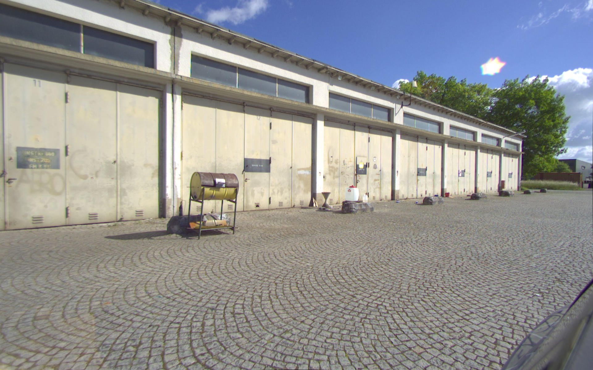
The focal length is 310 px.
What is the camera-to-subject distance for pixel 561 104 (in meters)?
32.8

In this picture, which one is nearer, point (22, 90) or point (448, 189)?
point (22, 90)

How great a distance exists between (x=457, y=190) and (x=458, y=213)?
12373mm

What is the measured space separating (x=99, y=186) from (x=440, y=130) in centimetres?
1966

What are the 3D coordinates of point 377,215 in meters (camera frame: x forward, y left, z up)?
(9.92, -2.74, -1.08)

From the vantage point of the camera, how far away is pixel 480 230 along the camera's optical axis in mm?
7940

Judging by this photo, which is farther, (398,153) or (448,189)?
(448,189)

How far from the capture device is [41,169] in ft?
23.2

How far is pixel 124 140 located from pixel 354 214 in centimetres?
710

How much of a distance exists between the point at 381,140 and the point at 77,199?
1307cm

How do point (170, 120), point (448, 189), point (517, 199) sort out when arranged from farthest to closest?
1. point (448, 189)
2. point (517, 199)
3. point (170, 120)

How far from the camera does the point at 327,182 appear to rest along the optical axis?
43.3 feet

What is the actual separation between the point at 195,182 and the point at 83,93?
12.7 feet

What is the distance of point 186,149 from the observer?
9.21 meters

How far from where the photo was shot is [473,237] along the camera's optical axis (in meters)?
7.05

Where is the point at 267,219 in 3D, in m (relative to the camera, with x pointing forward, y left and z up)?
(8.87, 0.72, -1.05)

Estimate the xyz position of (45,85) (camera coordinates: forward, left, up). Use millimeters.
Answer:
(7058, 5690, 2127)

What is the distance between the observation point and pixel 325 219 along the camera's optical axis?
921 cm

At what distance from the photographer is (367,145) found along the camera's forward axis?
15.0m

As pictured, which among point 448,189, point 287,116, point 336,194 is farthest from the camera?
point 448,189

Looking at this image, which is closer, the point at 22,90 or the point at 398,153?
the point at 22,90

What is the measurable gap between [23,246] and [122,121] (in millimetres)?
3828

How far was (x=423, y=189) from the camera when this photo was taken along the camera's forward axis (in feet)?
61.3
